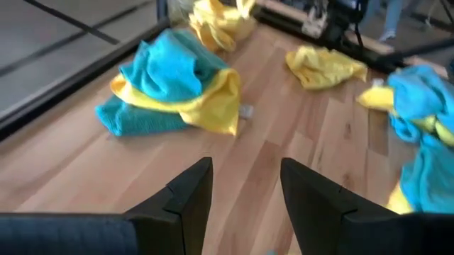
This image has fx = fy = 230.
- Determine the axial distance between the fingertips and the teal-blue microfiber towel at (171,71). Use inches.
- 10.2 in
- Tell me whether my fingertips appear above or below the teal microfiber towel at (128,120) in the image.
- below
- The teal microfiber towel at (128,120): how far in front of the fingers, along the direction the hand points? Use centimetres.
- 22.6 cm
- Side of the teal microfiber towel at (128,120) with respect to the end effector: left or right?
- left
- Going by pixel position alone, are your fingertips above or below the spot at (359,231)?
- above
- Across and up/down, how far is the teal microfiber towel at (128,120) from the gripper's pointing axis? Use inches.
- 6.3 in left and 1.9 in down
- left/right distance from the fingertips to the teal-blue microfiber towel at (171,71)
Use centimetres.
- 9.8 cm left
